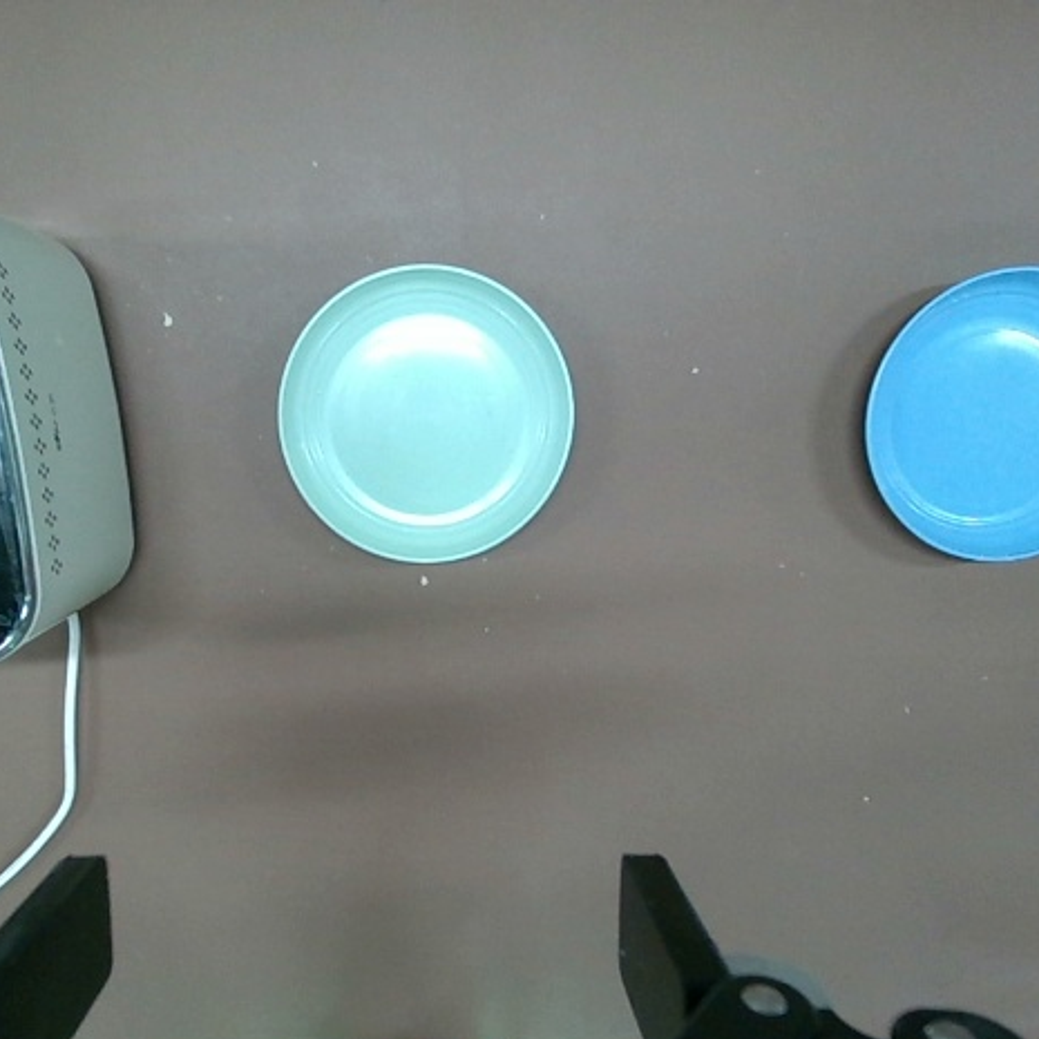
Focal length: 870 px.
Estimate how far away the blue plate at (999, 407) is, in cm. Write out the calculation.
Physical size ≈ 19.7 cm
Opposite edges: (997, 271), (997, 559)
Size in pixels = 559 − 271 = 288 px
Depth = focal length × physical size / size in pixels = 870 × 19.7 / 288 = 59.5 cm
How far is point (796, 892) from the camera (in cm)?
67.4
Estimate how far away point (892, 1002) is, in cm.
69.1
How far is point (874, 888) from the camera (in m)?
0.673
